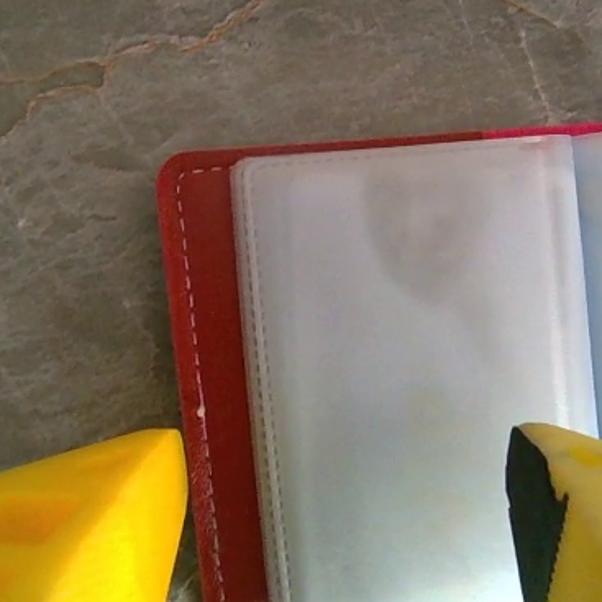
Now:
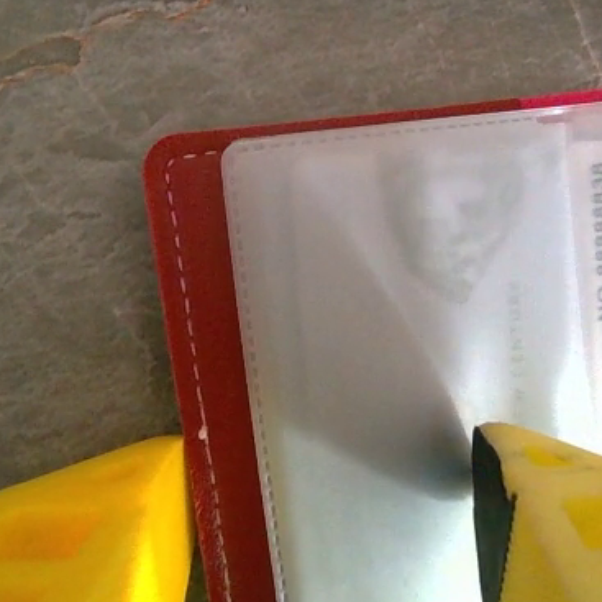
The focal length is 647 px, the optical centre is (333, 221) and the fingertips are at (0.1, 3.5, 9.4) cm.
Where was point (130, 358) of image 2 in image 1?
[136, 345]
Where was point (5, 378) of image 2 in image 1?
[25, 359]
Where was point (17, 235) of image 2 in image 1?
[41, 233]
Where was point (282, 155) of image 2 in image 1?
[280, 171]
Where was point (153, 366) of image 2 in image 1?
[156, 353]
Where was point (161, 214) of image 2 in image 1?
[171, 219]
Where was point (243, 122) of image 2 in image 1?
[245, 142]
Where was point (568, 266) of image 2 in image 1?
[531, 276]
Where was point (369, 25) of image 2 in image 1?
[354, 63]
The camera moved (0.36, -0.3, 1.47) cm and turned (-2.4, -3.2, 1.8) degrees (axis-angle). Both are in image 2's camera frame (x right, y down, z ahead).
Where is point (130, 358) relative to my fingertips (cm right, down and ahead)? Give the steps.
In image 1: (136, 345)
Lens distortion: small
Corrected for the turn = (136, 345) rotated by (2.4, 3.2, -1.8) degrees = (180, 321)
Shift in x = 180 − 130 = 50 px
Pixels from centre = 180 − 333 = -153 px
Depth = (focal length × move right − pixels from centre × move ahead) ÷ shift = (647 × 0.36 − (-153) × 1.47) ÷ 50 = (232.92 − (-224.91)) ÷ 50 = 457.83 ÷ 50 = 9.2 cm
Right of the camera = (x − centre x) × depth ÷ focal length = (130 − 333) × 9.2 ÷ 647 = -2.9 cm
Down from the camera = (y − centre y) × depth ÷ focal length = (358 − 221) × 9.2 ÷ 647 = 1.9 cm
From the fingertips = (right, down, depth) − fingertips = (-2.9, 1.9, 9.2) − (0.1, 3.5, 9.4) = (-3.0, -1.6, -0.2) cm
Is that point where the fingertips would close? maybe
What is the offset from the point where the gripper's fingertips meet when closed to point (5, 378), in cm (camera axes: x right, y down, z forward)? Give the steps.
In image 1: (25, 359)
Lens distortion: small
Corrected for the turn = (25, 359) rotated by (2.4, 3.2, -1.8) degrees = (74, 337)
Shift in x = 74 − 5 = 69 px
Pixels from centre = 74 − 333 = -259 px
Depth = (focal length × move right − pixels from centre × move ahead) ÷ shift = (647 × 0.36 − (-259) × 1.47) ÷ 69 = (232.92 − (-380.73)) ÷ 69 = 613.65 ÷ 69 = 8.9 cm
Right of the camera = (x − centre x) × depth ÷ focal length = (5 − 333) × 8.9 ÷ 647 = -4.5 cm
Down from the camera = (y − centre y) × depth ÷ focal length = (378 − 221) × 8.9 ÷ 647 = 2.2 cm
From the fingertips = (right, down, depth) − fingertips = (-4.5, 2.2, 8.9) − (0.1, 3.5, 9.4) = (-4.6, -1.3, -0.5) cm
Is that point where the fingertips would close? maybe
